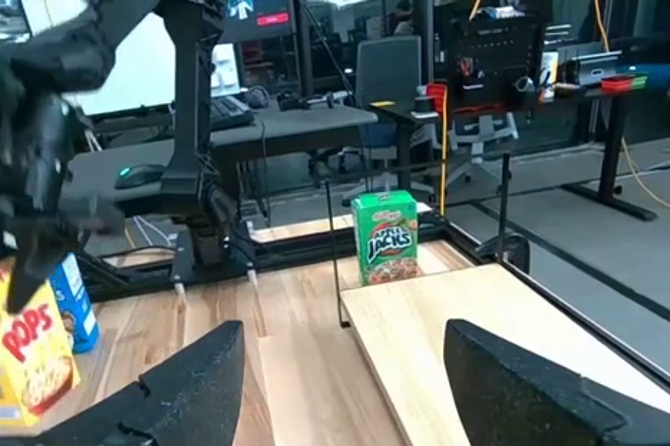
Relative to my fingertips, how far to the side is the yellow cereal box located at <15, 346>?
Left by 26.1 cm

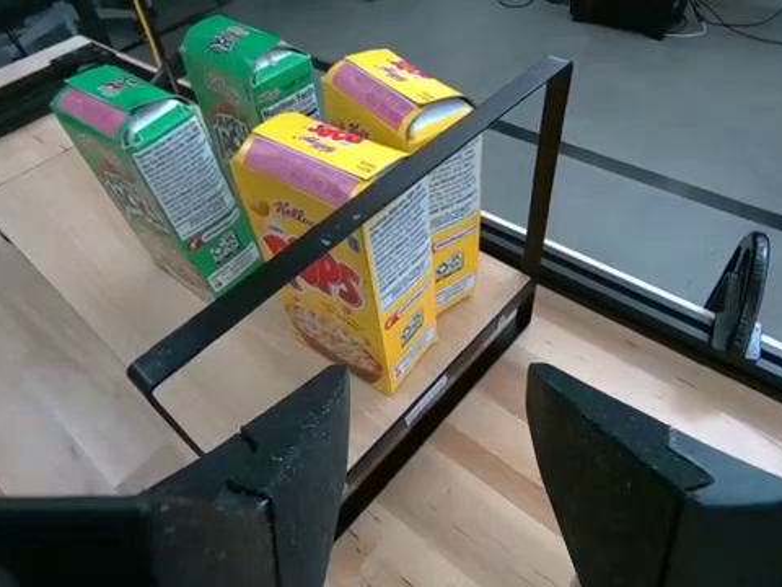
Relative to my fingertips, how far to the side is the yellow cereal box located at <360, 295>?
Left by 2.5 cm

